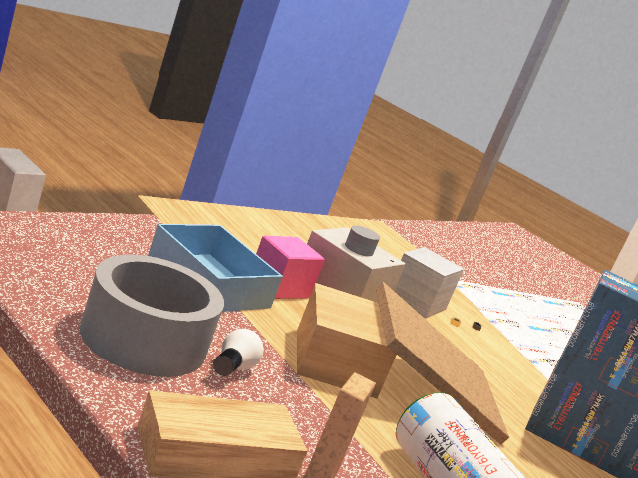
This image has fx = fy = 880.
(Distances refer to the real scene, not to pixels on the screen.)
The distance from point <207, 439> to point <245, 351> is 13.3 cm.
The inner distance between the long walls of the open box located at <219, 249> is 7.0 cm.
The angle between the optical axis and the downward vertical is 71°.
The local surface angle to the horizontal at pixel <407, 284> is 90°.
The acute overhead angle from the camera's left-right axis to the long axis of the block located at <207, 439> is 20°.
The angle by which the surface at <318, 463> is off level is 90°.
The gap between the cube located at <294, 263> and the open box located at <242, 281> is 1.5 cm.
